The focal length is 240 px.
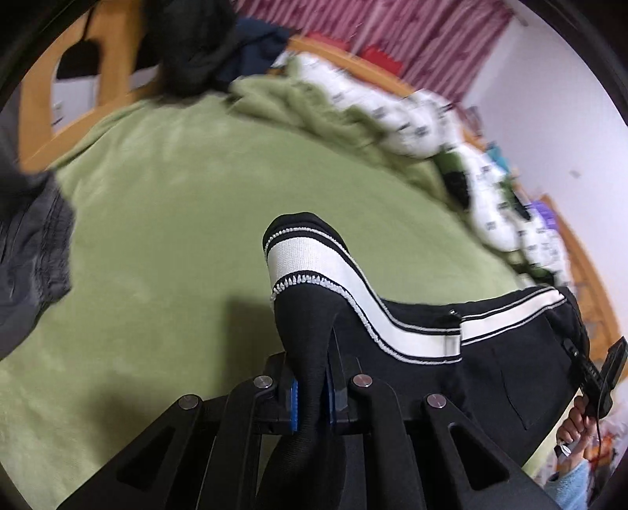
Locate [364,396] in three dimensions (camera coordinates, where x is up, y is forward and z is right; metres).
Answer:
(-0.041, 0.071, 0.018)

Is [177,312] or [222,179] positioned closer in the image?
[177,312]

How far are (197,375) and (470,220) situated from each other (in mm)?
788

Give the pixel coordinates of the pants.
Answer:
[491,353]

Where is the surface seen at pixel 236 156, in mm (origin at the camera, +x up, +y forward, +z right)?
(208, 385, -133)

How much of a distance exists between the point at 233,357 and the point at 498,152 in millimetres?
1214

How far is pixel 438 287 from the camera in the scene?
391mm

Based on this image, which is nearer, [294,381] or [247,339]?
[294,381]

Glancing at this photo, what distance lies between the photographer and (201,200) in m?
0.292

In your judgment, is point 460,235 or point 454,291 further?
point 460,235

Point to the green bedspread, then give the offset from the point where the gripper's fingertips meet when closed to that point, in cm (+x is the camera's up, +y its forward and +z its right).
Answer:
[157,216], offset (10.3, 11.9, -18.8)

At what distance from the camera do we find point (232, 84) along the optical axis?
47.9 cm

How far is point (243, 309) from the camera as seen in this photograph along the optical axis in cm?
23.1

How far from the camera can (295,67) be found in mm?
543

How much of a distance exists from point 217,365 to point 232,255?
0.125 m

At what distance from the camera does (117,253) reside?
20.2cm

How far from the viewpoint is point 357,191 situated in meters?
0.466

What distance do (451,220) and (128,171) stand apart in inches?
31.41

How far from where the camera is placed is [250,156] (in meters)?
0.401
